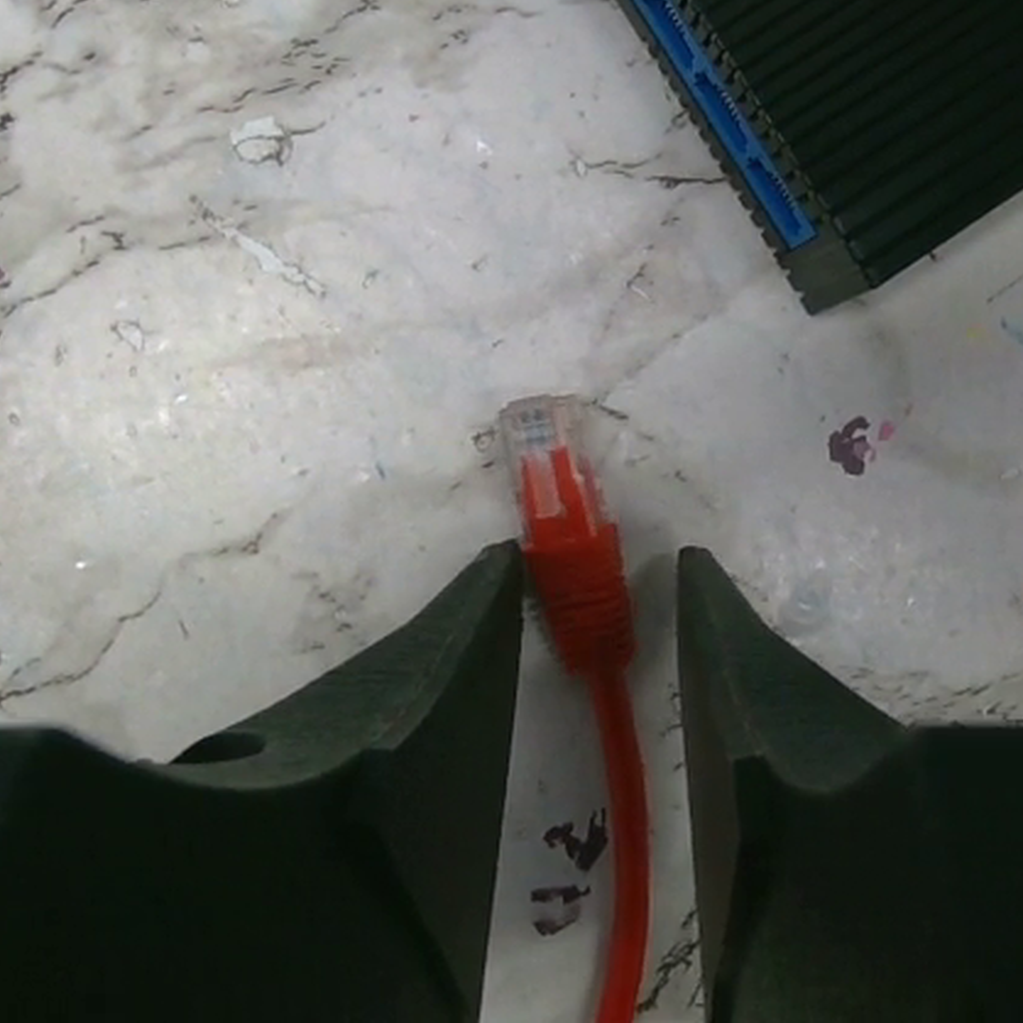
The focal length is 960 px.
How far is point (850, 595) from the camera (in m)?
0.162
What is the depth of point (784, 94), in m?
0.130
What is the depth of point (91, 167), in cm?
14.2
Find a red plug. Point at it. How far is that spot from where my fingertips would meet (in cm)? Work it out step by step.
Where the fingertips would meet: pixel (598, 569), depth ≈ 14.9 cm
Red plug: pixel (571, 534), depth ≈ 14.5 cm
Ahead = object depth − fingertip depth = 14.5 − 14.9 = -0.4 cm
Right of the fingertips ≈ -0.4 cm
Down from the fingertips ≈ -0.6 cm
Total distance = √(ahead² + right² + down²) = √((-0.4)² + (-0.4)² + (-0.6)²) = 0.8 cm
